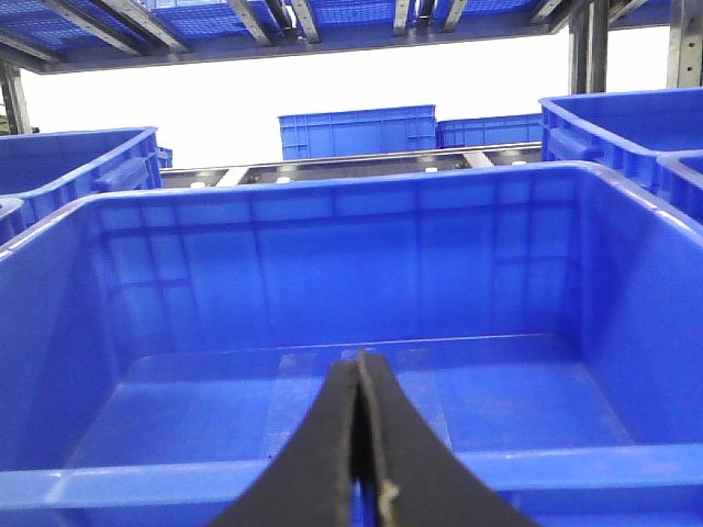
> The box at (330, 197): more than 60 cm from the lens or not?
no
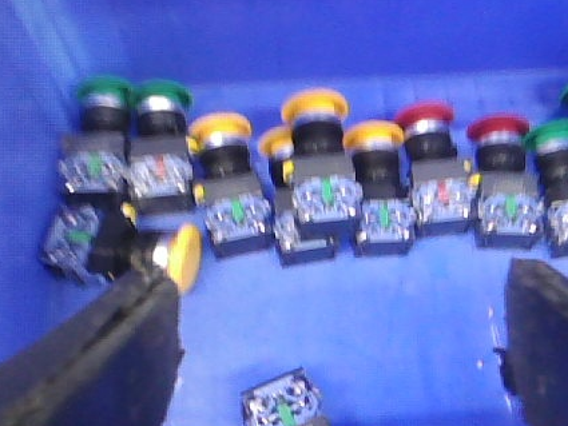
> The yellow button at (179, 257): more than 79 cm from the lens or not?
no
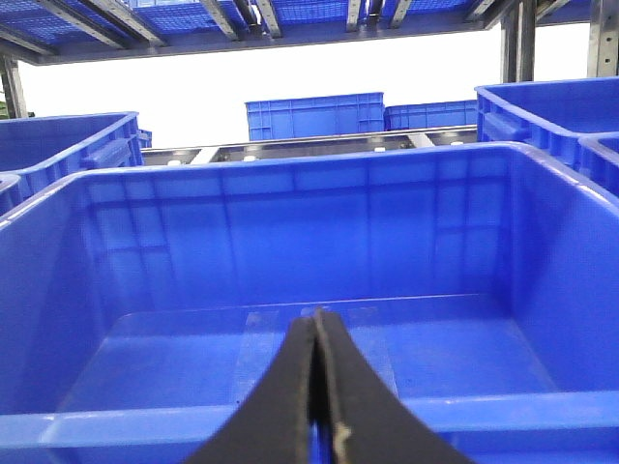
> The empty blue crate at (542, 291): more than 80 cm from the lens or not?
no
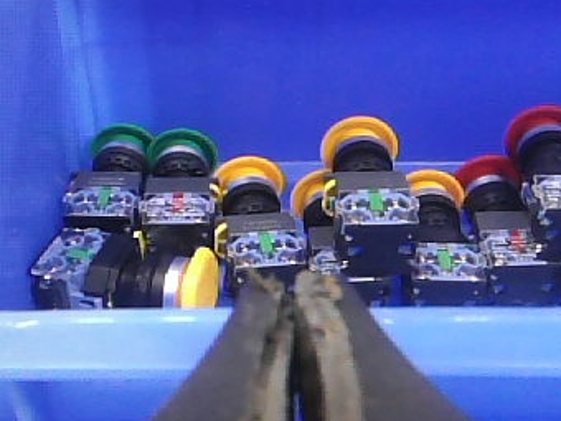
> The spot at pixel (334, 53): more than 70 cm from the lens or not?
no
